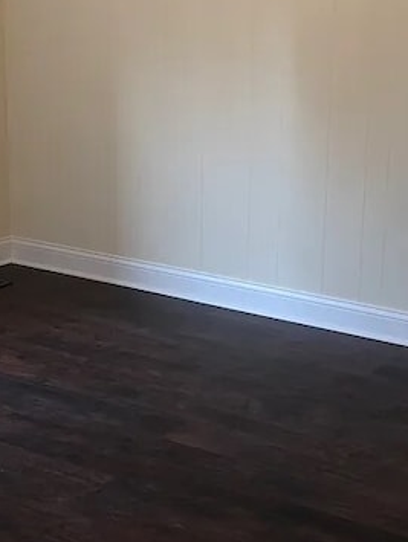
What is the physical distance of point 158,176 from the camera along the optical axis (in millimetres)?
4726

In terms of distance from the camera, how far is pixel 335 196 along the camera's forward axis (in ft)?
13.8

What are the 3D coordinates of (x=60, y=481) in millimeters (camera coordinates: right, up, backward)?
(-409, -603, -3026)

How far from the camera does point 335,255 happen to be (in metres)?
4.27

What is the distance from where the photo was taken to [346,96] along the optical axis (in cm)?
408

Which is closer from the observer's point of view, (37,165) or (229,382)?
(229,382)

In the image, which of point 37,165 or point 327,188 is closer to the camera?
point 327,188

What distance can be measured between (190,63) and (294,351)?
1.35 meters

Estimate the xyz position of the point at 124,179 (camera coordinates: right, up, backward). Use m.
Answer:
(-0.37, 0.43, -4.84)

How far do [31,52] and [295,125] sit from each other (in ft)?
4.91

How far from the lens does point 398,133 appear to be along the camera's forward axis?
13.1 feet

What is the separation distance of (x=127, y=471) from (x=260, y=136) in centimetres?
177

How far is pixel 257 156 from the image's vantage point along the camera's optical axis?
438 cm

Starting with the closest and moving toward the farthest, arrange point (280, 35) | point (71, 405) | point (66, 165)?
point (71, 405) → point (280, 35) → point (66, 165)

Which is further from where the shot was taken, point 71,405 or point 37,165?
point 37,165

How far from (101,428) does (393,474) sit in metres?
0.94

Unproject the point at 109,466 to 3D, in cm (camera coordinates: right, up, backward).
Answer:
(-28, -58, -312)

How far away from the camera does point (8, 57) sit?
5.09 metres

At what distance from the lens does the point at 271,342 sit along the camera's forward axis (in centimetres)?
418

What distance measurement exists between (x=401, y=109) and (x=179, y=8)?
1112mm

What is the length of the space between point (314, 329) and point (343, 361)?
38 cm

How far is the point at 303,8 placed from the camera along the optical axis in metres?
4.11

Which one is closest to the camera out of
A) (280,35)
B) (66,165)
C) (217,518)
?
(217,518)
